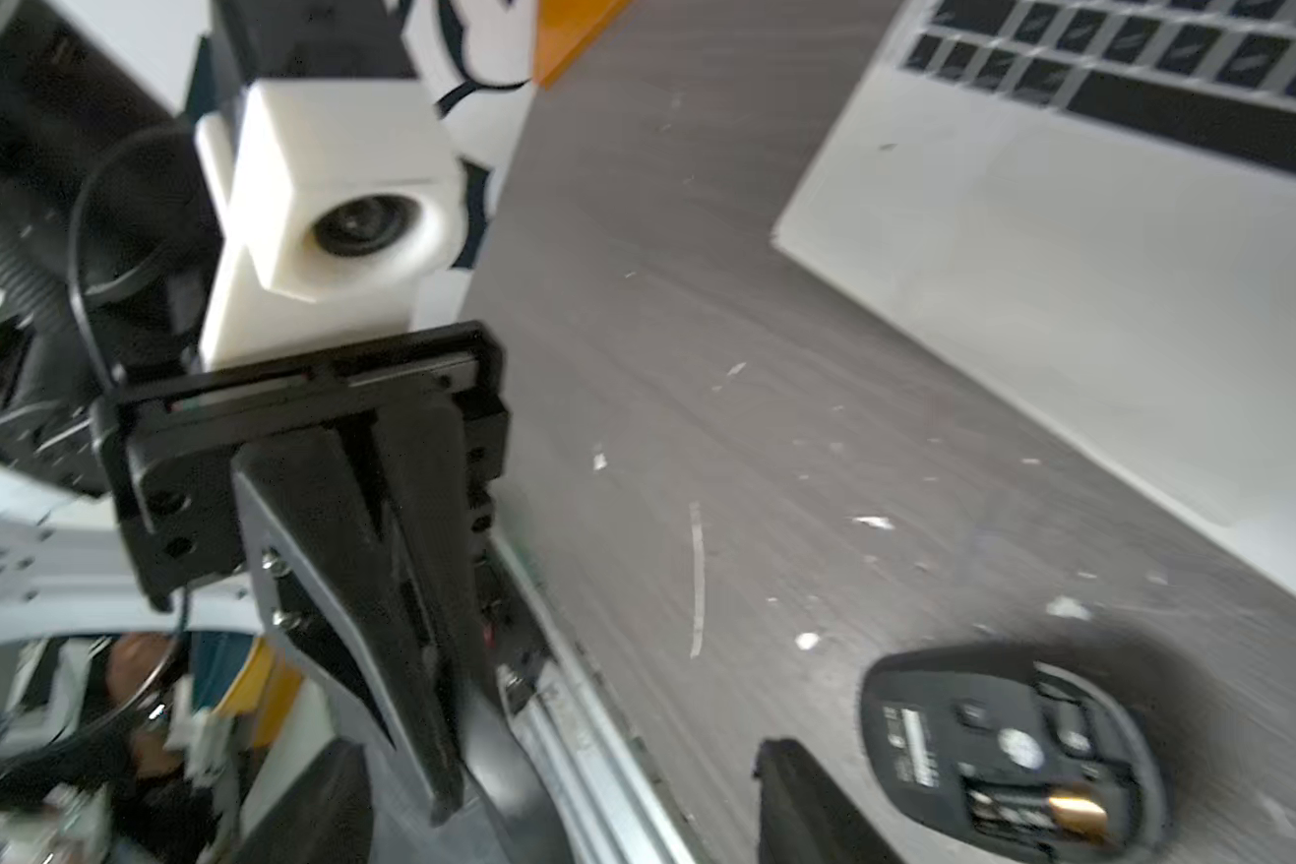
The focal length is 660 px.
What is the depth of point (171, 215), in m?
0.181
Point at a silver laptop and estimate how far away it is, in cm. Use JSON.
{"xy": [1182, 172], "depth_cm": 22.0}
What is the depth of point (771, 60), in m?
0.393
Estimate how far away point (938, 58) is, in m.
0.299
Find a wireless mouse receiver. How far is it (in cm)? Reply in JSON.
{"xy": [1012, 754], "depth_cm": 20.8}
